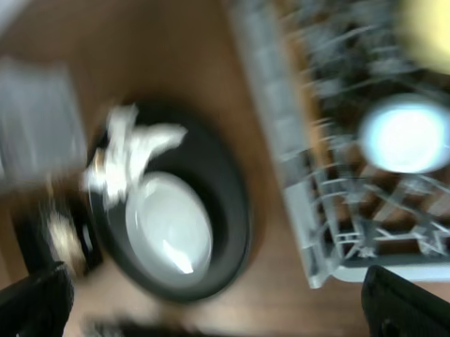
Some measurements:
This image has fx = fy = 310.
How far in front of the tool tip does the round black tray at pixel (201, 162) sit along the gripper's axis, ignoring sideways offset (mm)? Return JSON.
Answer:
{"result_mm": 364}
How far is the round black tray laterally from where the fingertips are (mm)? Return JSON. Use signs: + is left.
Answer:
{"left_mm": 25}
